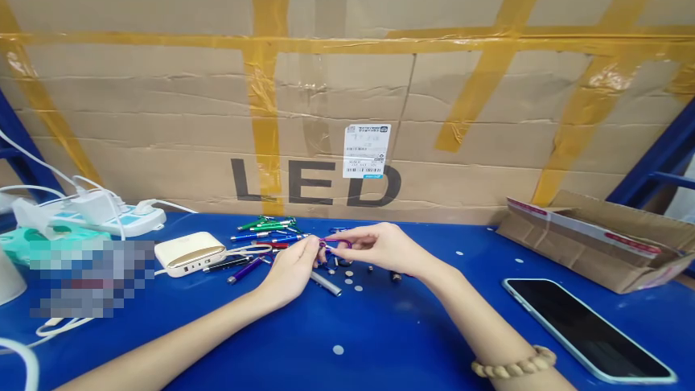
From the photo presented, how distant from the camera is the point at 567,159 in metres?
0.510

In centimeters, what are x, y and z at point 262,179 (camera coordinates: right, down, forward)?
(-17.3, -4.2, 49.5)

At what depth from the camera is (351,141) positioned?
0.455 m

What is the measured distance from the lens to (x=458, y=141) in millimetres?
464

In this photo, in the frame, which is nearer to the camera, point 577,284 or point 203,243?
point 203,243

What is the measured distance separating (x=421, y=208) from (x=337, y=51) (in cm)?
38.8

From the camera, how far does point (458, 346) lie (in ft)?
0.907

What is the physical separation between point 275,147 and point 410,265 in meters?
0.343

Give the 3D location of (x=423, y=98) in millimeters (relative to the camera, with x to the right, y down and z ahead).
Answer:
(114, -198, 418)

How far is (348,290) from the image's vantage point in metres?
0.338

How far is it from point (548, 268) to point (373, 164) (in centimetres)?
35.5

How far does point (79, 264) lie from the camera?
0.284 metres

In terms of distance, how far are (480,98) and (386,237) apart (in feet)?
1.080

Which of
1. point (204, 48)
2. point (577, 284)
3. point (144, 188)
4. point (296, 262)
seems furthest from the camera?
point (144, 188)

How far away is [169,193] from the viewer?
49.5 centimetres

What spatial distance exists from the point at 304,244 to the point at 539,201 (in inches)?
19.77

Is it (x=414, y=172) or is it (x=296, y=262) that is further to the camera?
(x=414, y=172)

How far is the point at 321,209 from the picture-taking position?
21.11 inches

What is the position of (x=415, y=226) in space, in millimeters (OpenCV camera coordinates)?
(138, 87, 554)

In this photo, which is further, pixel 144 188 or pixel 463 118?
pixel 144 188

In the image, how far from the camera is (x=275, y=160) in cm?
47.1

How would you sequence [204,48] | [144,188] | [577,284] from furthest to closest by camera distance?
[144,188] > [577,284] > [204,48]

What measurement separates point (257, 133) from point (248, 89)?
8.8 centimetres
